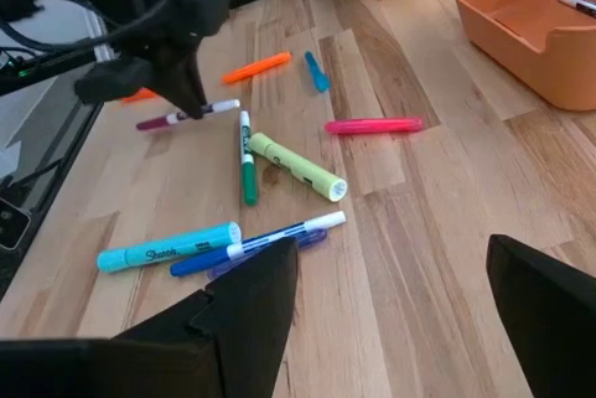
After rotating the picture a whole turn, is the light blue marker at pixel column 185, row 244 on the left or right of the pink marker at pixel column 410, row 124? Return JSON.
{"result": "left"}
To push the pink marker at pixel column 410, row 124 off the farther of the photo's left and right edges, which side of it do I poke, left or right? Return JSON.
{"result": "right"}
If you push the light blue marker at pixel column 185, row 244 toward the centre of the photo, on which side of it are you, right or left? Return JSON.
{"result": "left"}
